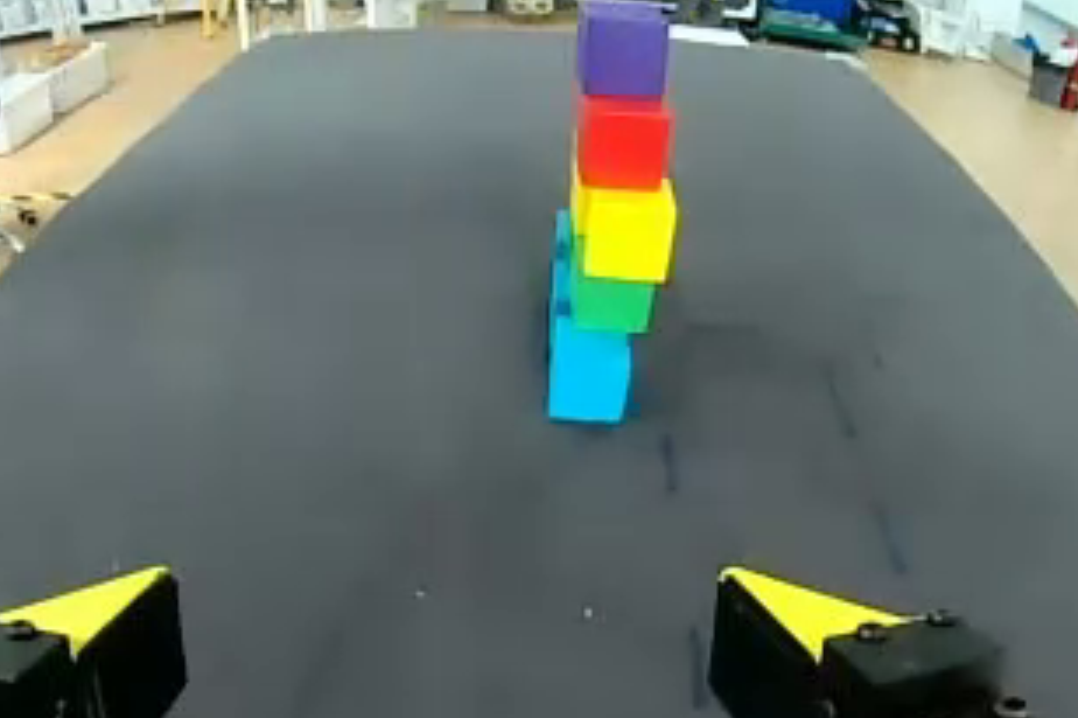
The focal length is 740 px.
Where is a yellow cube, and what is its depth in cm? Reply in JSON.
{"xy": [628, 225], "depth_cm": 25.9}
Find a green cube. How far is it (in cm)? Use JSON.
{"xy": [603, 302], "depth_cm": 27.2}
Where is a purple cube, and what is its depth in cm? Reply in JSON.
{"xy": [617, 33], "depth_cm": 24.2}
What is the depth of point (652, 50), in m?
0.244
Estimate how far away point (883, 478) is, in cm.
26.1
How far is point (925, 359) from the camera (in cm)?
32.0
